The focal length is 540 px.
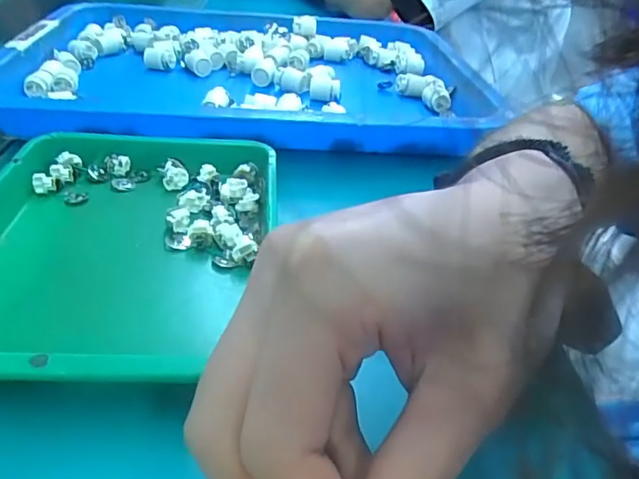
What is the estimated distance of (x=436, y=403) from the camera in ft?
0.483

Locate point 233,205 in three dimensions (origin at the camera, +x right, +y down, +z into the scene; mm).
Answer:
(-52, -21, 327)

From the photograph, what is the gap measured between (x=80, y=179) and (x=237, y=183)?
0.109m

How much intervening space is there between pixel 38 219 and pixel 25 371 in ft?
0.480

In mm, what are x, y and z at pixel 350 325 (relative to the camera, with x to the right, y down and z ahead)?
(7, 20, 130)

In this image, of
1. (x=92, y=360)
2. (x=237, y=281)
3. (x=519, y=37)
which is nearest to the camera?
(x=92, y=360)

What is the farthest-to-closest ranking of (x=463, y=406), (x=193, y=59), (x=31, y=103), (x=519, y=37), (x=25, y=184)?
(x=519, y=37) > (x=193, y=59) > (x=31, y=103) > (x=25, y=184) > (x=463, y=406)

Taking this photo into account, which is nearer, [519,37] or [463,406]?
[463,406]

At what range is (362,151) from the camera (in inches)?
17.03

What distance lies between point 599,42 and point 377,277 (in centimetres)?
98.8

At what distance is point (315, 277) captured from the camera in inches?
5.13

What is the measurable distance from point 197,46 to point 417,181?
26.9cm

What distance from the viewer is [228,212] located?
1.059 feet

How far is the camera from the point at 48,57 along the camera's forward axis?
0.495m

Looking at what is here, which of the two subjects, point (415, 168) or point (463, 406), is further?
point (415, 168)

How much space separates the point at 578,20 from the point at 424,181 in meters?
0.640

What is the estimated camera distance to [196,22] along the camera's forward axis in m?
0.622

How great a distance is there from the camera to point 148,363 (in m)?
0.210

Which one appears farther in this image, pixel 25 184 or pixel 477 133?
pixel 477 133

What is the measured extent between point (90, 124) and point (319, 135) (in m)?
0.168

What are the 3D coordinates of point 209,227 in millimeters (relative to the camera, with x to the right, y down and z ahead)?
(-62, -7, 303)

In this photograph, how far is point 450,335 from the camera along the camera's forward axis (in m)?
0.145

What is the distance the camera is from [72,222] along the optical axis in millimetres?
317
